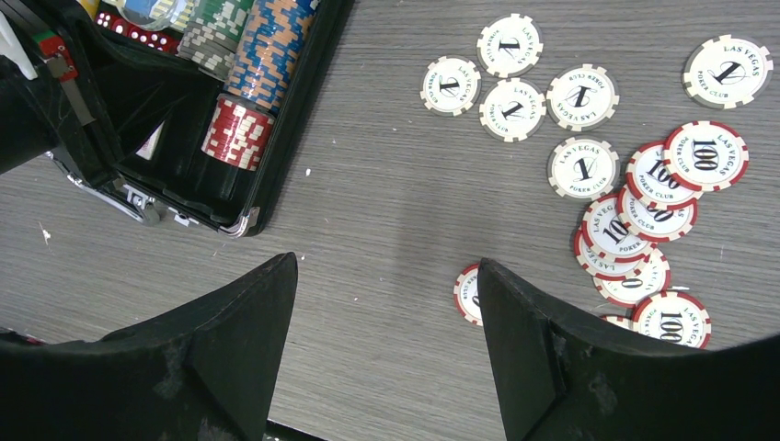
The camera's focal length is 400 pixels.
How much is the width of the white chip @ 583,167?

3.9 centimeters

